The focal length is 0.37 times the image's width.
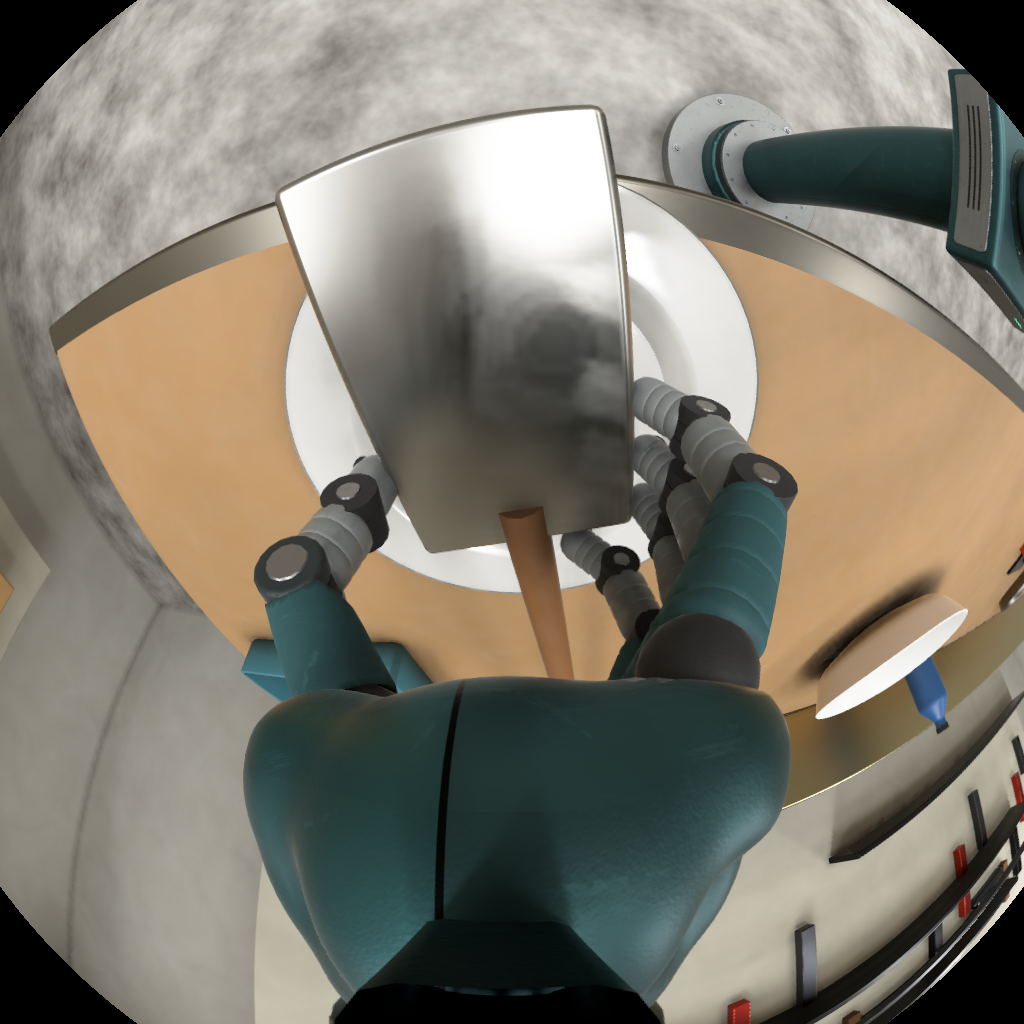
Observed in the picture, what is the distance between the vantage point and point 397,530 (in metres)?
0.238

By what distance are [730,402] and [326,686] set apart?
212 mm

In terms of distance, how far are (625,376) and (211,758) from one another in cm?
244.0

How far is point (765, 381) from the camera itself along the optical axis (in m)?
0.182

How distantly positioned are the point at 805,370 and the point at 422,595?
329 millimetres

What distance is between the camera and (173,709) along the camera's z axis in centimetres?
143.2

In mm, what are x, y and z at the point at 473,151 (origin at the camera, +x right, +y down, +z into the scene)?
(-9, -87, 63)

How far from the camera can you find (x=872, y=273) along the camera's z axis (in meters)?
0.123

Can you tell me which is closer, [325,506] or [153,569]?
[325,506]

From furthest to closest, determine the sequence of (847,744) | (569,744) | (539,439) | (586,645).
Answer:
(847,744)
(586,645)
(539,439)
(569,744)

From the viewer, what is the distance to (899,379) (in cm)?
16.5

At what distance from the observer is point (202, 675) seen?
1.647 metres

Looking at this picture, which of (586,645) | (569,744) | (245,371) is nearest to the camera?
(569,744)

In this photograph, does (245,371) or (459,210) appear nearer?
(459,210)

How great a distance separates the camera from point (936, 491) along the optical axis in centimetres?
23.2

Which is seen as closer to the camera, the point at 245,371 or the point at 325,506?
the point at 325,506

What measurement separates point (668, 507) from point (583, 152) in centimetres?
10.5

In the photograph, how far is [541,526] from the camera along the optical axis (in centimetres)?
14.9

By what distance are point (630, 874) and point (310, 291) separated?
13.0cm

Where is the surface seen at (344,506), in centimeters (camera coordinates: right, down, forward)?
(-5.3, -0.2, 11.3)

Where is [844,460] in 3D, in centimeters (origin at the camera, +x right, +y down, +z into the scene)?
(25.8, -4.0, 21.6)

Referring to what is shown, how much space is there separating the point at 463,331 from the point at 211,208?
129.2 centimetres

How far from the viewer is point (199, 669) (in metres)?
1.671
